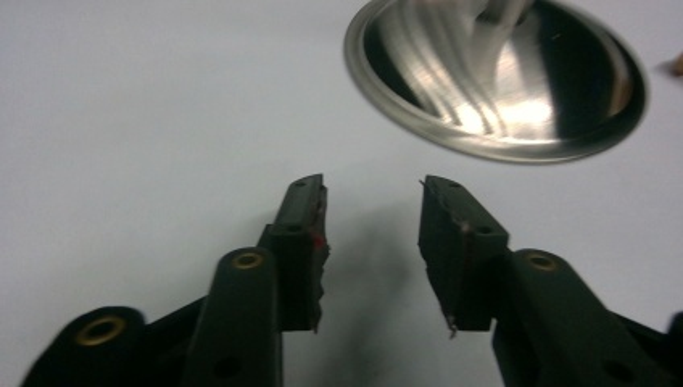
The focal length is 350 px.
Is the surface at 326,345 less than 50 millimetres away from where the picture was taken?
Answer:
nope
How far off is the surface at 350,216 from whoever took this picture in mm? Roughly is fine. Say it as you would aloud.
Answer:
one hundred twenty-five millimetres
Estimate the real-world distance between the surface at 136,116 and the surface at 335,178. Answer in mm. Roughly is fine. Say it as you would aloud.
Answer:
ninety-three millimetres
Is the surface at 335,178 nearer to the camera than the surface at 319,29, or the other way round?
Answer:
the surface at 335,178
The surface at 656,276 is how far from the camera in mm? Roughly is fine. Say it as you would aloud.
Answer:
one hundred fourteen millimetres
the camera and the surface at 136,116 more than 360 millimetres apart?
Answer:
nope
How far off is the surface at 656,276 from the surface at 326,345 in mm? Roughly is fine. Say it as you would aloud.
Answer:
one hundred ten millimetres
